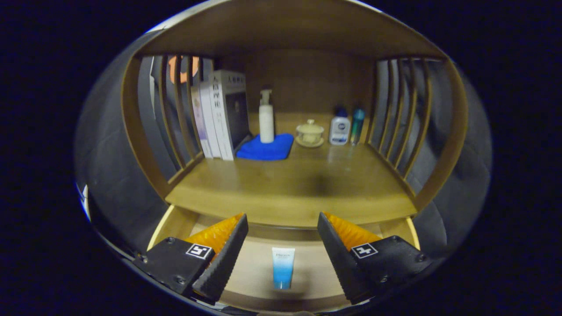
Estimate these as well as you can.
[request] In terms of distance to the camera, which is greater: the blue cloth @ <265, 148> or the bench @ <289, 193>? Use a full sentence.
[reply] Ranking the blue cloth @ <265, 148> and the bench @ <289, 193> by depth, the farther comes out as the blue cloth.
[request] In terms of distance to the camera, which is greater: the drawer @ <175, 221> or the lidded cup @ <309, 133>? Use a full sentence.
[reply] Ranking the drawer @ <175, 221> and the lidded cup @ <309, 133> by depth, the farther comes out as the lidded cup.
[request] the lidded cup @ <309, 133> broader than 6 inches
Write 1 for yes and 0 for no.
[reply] 0
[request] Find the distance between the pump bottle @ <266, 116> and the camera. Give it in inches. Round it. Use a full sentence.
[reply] In this image, the depth of the pump bottle @ <266, 116> is roughly 16 inches.
